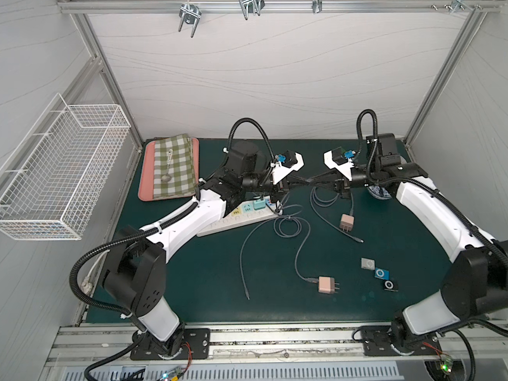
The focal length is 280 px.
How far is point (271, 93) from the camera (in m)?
1.14
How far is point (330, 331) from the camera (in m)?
0.78
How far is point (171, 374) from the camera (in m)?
0.70
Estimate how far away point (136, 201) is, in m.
1.04
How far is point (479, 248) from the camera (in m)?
0.45
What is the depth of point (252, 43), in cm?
92.6
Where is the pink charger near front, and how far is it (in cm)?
(326, 284), 82.8 cm
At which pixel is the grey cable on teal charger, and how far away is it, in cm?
(241, 276), 87.4 cm
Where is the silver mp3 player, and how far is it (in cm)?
(366, 263), 89.0 cm
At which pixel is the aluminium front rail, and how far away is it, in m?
(481, 345), 0.754 m
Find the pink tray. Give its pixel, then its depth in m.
(146, 190), 1.055 m
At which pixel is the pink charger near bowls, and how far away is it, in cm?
(346, 221), 97.5 cm
